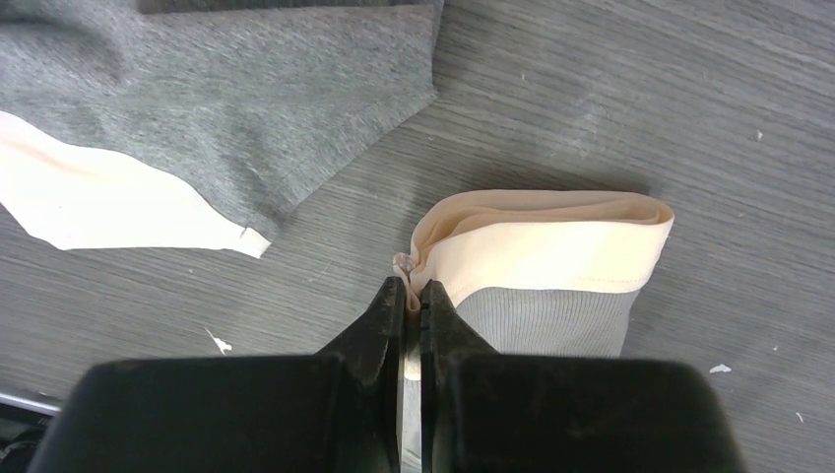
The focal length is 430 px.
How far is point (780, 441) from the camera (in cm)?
25.3
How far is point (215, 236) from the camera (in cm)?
19.5
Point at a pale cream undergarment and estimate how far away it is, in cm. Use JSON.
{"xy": [88, 199], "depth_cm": 19.7}
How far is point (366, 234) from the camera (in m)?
0.202
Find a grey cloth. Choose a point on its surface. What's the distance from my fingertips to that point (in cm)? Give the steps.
Where the fingertips would meet: at (410, 290), depth ~ 14.9 cm
Grey cloth: at (241, 96), depth ~ 14.5 cm
Ahead = object depth - fingertip depth = 14.5 - 14.9 = -0.4 cm
Right of the fingertips ~ -5.8 cm
Down from the fingertips ~ -6.7 cm
Total distance = sqrt(ahead**2 + right**2 + down**2) = sqrt((-0.4)**2 + (-5.8)**2 + (-6.7)**2) = 8.9 cm
